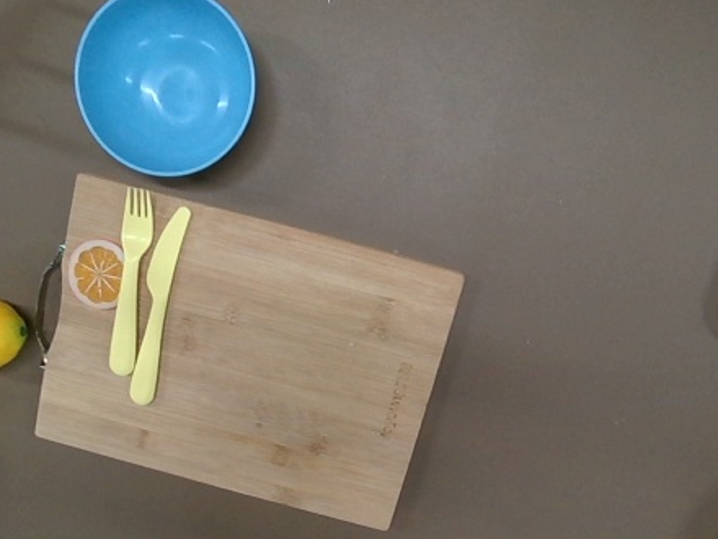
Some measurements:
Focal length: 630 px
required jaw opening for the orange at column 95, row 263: 4.5 cm
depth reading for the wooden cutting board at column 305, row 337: 53.2 cm
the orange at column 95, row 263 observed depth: 52.8 cm
